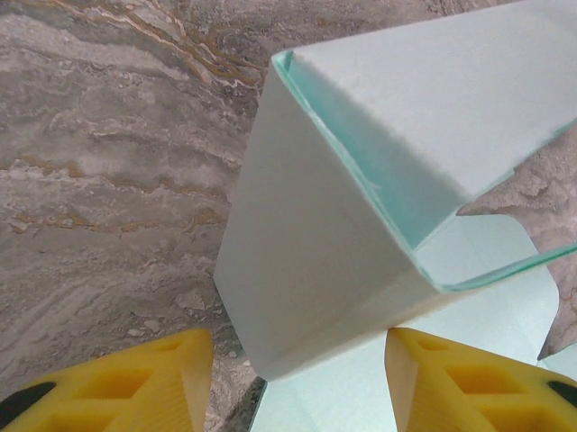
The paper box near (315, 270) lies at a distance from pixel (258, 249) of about 0.023 m.
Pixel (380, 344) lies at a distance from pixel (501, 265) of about 0.109 m.
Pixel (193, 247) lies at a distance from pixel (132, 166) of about 0.040 m.
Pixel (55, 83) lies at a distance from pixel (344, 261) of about 0.135 m.
